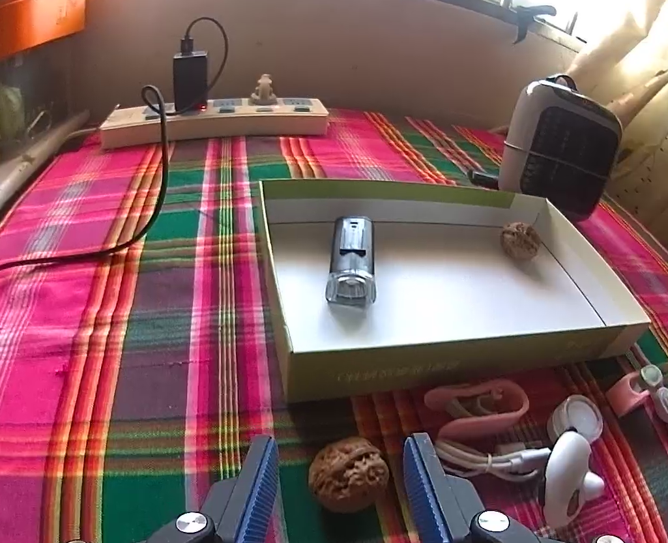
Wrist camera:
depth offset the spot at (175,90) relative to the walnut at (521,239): 4.3 inches.
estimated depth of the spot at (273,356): 7.6 inches.
